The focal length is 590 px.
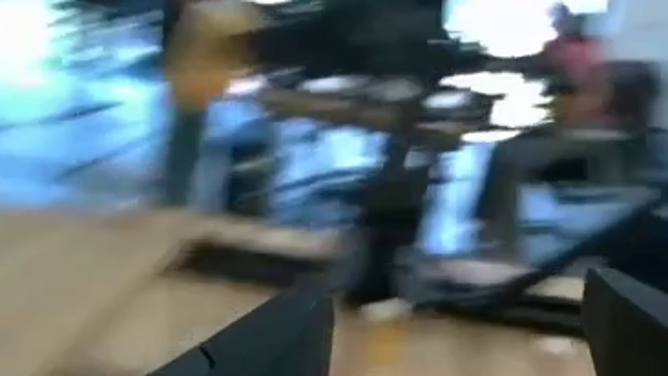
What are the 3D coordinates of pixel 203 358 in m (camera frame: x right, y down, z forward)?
(-0.015, 0.021, 0.073)

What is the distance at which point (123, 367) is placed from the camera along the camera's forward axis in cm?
55.8

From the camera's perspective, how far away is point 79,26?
410.8 cm

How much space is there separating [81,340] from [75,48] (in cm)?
424.2

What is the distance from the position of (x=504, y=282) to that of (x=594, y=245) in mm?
118

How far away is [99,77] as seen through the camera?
13.840 feet

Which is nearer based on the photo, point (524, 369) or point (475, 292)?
point (524, 369)

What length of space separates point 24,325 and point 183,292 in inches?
13.88

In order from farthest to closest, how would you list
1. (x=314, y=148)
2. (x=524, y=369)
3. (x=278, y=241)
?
(x=314, y=148)
(x=278, y=241)
(x=524, y=369)

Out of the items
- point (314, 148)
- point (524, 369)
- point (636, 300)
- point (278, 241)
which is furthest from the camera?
point (314, 148)

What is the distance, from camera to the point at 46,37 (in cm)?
413.7

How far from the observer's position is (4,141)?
3.61m

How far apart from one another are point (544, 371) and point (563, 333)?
0.394 feet

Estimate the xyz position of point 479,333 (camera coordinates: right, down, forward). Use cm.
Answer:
(17.4, 17.3, 68.8)

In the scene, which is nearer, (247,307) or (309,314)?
(309,314)

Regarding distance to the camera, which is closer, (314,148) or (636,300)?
(636,300)

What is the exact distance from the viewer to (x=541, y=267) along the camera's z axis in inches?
27.54

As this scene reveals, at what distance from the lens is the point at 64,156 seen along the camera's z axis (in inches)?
138.43

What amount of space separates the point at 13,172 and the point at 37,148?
15.66 inches

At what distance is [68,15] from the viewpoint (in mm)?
4081

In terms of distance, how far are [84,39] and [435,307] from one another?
4003 mm

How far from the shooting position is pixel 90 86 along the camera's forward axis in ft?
13.92

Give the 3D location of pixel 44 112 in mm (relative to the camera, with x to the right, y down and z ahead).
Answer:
(-1853, -489, 4058)
